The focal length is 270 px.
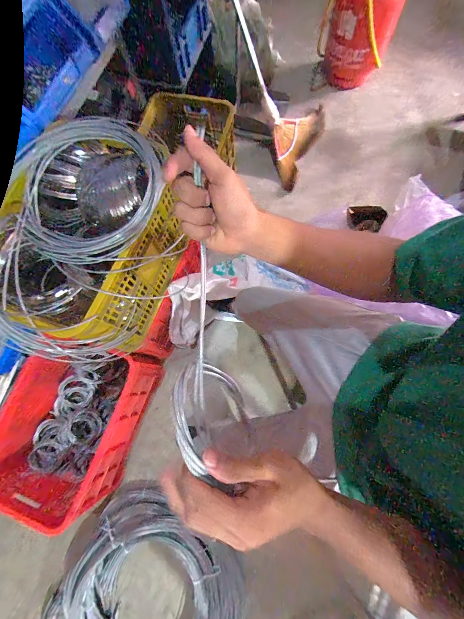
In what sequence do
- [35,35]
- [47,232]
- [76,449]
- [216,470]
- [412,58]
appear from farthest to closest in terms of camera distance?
[412,58] > [76,449] > [35,35] > [47,232] > [216,470]

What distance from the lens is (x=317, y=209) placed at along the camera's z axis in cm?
145.2

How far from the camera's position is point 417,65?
1359mm

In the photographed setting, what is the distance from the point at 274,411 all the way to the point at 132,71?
131.2cm

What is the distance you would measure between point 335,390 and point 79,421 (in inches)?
38.81

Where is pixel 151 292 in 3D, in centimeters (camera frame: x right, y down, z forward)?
(-25.3, -5.3, 84.0)

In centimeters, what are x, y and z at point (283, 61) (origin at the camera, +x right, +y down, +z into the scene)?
(30.3, -146.2, 157.0)

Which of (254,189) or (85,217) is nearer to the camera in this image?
(85,217)

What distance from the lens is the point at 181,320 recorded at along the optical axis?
108.8 cm

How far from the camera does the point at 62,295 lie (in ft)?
2.15

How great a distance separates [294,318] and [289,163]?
121.1 centimetres

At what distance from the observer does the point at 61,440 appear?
3.269 feet

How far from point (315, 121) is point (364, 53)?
1.050 ft

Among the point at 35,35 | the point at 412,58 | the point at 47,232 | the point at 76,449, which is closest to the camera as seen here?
the point at 47,232

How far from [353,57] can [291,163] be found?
20.19 inches

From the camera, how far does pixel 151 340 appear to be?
934mm

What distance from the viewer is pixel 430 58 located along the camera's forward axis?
129.8 cm

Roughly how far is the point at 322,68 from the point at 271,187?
2.186ft

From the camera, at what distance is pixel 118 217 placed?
64.7cm

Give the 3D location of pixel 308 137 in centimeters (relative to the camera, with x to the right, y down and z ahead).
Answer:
(40.0, -89.6, 138.6)

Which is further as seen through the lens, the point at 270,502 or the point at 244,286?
the point at 244,286

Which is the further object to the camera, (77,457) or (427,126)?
(427,126)

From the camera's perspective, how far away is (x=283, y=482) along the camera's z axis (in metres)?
0.23
